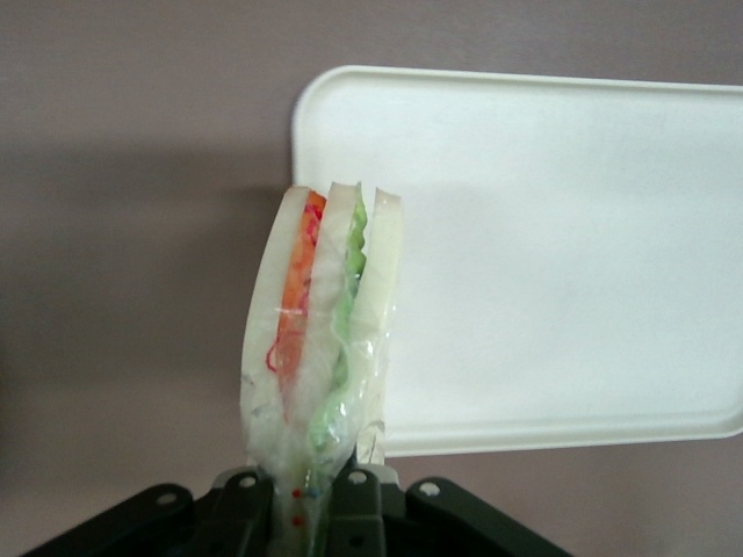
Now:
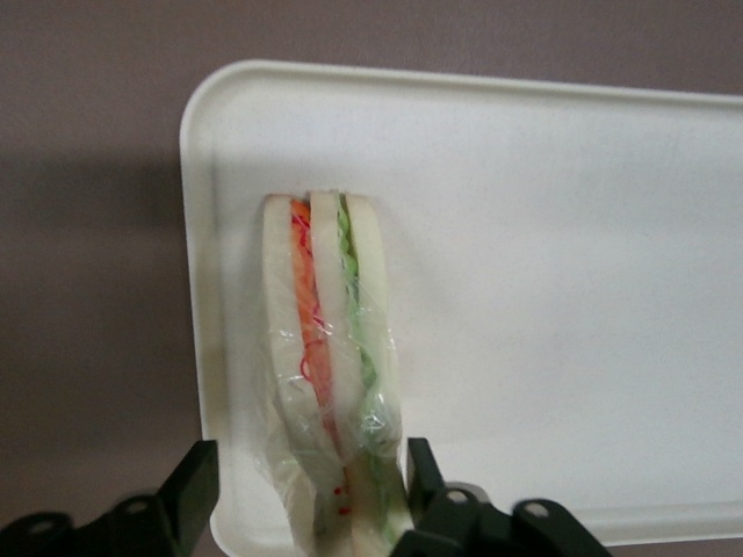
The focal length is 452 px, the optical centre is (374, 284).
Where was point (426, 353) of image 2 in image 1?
[468, 287]
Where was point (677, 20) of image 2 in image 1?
[663, 26]
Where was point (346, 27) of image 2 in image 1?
[414, 38]
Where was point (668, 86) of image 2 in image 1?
[656, 77]
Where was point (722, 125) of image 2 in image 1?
[698, 107]
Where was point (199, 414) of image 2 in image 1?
hidden
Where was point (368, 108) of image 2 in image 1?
[429, 99]
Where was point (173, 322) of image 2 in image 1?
hidden
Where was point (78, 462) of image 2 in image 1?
[205, 373]
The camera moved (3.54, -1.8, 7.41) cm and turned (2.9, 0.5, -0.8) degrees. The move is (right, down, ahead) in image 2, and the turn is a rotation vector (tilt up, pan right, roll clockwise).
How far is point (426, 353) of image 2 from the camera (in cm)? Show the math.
In image 1: (468, 287)
Lens distortion: small
Corrected for the turn = (468, 287) rotated by (-2.9, -0.5, 0.8) degrees = (464, 311)
Parallax in y = 311 − 353 = -42 px
Pixels from centre = 311 − 284 = 27 px
Depth = (focal length × move down − pixels from centre × move ahead) ÷ parallax = (452 × (-1.8) − 27 × 7.41) ÷ (-42) = (-813.6 − 200.07) ÷ (-42) = -1013.67 ÷ (-42) = 24.1 cm
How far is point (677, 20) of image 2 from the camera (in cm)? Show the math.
In image 1: (663, 26)
Lens distortion: small
Corrected for the turn = (663, 26) rotated by (-2.9, -0.5, 0.8) degrees = (653, 61)
Parallax in y = 61 − 20 = 41 px
Pixels from centre = 61 − 284 = -223 px
Depth = (focal length × move down − pixels from centre × move ahead) ÷ parallax = (452 × (-1.8) − (-223) × 7.41) ÷ 41 = (-813.6 − (-1652.43)) ÷ 41 = 838.83 ÷ 41 = 20.5 cm
